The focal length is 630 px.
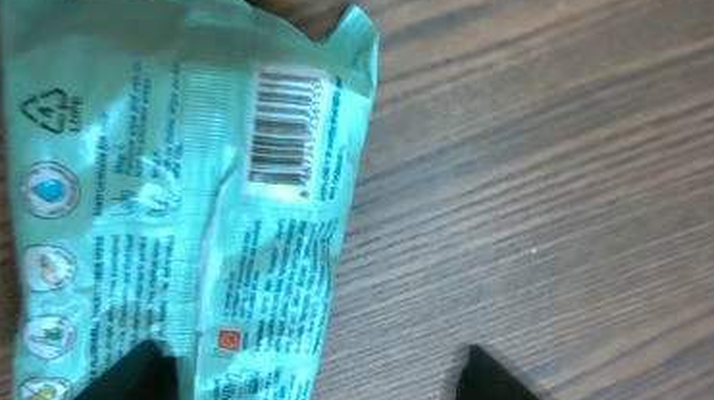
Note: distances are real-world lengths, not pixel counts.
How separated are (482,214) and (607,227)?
0.040m

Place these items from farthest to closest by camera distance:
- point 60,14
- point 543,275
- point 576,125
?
point 543,275
point 576,125
point 60,14

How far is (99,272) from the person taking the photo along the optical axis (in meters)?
0.135

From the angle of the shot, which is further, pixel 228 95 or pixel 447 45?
pixel 447 45

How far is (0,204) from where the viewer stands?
150 mm

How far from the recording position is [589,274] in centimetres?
19.9

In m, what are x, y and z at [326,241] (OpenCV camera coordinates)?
(-0.007, 0.009, 0.147)

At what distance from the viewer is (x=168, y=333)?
0.481ft

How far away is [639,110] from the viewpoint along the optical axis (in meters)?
0.173

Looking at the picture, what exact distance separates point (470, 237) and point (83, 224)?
105mm

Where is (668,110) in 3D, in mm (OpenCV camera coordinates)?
(85, -25, 175)

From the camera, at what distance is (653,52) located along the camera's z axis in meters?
0.165

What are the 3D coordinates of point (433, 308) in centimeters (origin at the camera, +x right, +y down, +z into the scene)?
(2.3, 3.2, 19.4)

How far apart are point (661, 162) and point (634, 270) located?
0.037 metres

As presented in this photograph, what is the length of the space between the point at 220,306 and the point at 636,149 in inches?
4.76

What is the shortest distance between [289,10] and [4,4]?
60mm

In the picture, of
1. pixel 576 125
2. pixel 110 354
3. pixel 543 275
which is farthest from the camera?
pixel 543 275

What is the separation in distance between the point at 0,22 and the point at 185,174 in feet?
0.157

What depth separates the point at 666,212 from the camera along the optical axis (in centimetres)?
19.3

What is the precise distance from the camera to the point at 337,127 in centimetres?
13.3

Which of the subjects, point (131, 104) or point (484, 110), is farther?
point (484, 110)

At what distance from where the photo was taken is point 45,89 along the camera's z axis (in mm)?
117

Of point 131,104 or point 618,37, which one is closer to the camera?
point 131,104
